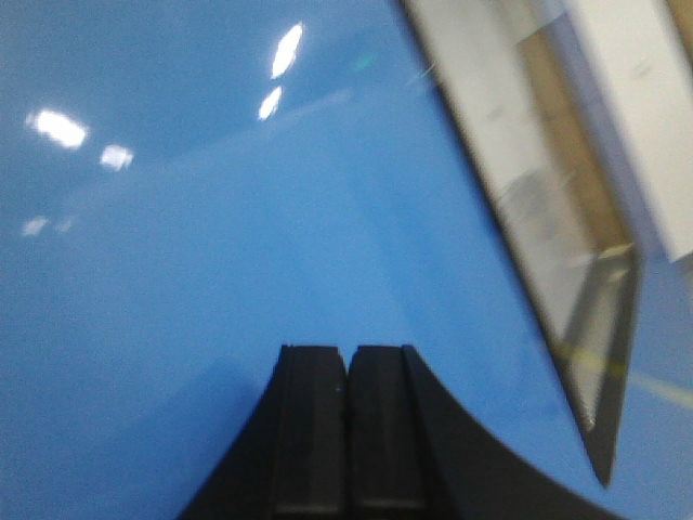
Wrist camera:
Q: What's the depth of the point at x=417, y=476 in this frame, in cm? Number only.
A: 7.6
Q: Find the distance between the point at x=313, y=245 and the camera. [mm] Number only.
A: 190
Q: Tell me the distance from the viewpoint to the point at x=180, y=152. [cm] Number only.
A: 15.5
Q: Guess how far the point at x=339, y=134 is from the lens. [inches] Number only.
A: 8.3
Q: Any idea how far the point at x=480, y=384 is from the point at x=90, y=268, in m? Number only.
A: 0.181
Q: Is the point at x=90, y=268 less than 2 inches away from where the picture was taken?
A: No.
